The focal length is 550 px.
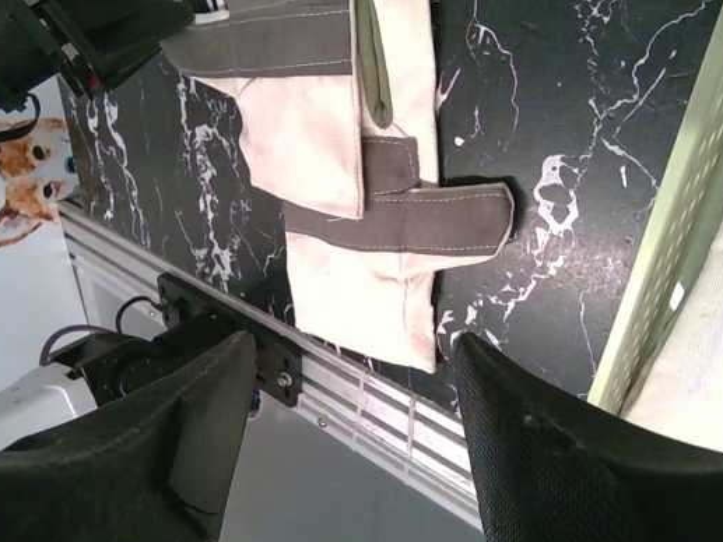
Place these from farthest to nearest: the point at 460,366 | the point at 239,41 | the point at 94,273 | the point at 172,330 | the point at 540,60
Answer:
the point at 94,273 > the point at 172,330 > the point at 239,41 > the point at 540,60 > the point at 460,366

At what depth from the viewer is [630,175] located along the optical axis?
0.263 m

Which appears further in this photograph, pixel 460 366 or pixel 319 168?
pixel 319 168

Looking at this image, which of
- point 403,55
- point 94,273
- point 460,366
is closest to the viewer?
point 460,366

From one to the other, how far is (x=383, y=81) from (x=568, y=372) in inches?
7.99

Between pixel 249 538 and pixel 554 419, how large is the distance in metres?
0.724

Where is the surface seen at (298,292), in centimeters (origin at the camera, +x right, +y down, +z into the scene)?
(-5.0, 1.7, 43.7)

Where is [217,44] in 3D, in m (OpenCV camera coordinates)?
(-0.100, -0.158, 0.381)

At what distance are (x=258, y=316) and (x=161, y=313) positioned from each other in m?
0.162

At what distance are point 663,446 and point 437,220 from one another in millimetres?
257

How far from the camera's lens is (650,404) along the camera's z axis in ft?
0.875

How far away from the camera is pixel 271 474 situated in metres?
0.604

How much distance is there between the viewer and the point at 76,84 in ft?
1.269

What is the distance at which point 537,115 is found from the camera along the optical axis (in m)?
0.280

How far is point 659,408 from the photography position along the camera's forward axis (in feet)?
0.876

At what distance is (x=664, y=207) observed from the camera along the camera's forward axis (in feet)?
0.595

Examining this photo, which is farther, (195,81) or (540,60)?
(195,81)

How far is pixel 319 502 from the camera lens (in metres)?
0.561

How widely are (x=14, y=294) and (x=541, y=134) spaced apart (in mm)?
671

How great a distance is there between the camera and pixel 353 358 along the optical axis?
44.5cm

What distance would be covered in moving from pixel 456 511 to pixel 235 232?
29.6 centimetres

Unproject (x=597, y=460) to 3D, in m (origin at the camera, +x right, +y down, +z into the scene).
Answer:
(0.028, 0.023, 0.065)
